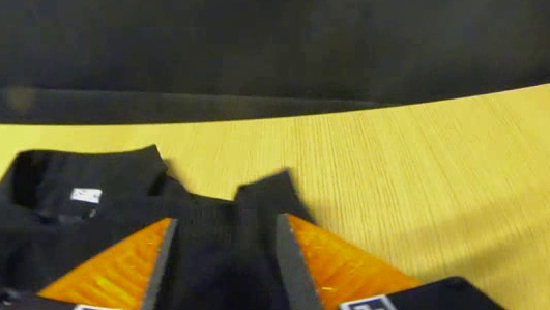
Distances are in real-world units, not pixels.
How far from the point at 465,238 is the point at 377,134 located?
131mm

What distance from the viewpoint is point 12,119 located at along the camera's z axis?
0.546 meters

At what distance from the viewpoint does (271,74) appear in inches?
16.33

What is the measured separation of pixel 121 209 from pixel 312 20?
0.978 feet

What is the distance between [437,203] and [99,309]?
0.221 metres

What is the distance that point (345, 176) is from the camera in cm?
25.7

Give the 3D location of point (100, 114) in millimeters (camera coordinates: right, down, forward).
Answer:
(-282, -69, 501)

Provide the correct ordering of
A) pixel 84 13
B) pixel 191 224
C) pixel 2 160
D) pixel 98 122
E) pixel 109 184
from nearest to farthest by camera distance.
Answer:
pixel 191 224
pixel 109 184
pixel 2 160
pixel 84 13
pixel 98 122

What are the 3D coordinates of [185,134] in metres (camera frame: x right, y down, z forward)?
(-0.086, -0.022, 0.323)

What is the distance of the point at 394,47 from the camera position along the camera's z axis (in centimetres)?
36.8

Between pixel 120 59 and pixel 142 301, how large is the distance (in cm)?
43.3

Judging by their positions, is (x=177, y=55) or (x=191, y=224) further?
(x=177, y=55)

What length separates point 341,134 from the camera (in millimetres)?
294

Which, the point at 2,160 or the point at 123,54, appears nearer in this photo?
the point at 2,160

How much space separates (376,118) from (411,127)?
0.034m

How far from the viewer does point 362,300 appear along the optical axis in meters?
0.081

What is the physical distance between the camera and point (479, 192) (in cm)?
22.3

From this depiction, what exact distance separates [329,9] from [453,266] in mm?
313

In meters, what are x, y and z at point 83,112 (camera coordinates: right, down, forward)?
(-0.319, -0.073, 0.504)

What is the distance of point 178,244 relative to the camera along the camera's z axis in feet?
0.446

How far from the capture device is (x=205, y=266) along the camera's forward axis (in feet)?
0.608

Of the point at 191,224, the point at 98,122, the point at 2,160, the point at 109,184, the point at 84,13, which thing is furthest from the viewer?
the point at 98,122

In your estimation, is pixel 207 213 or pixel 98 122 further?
pixel 98 122
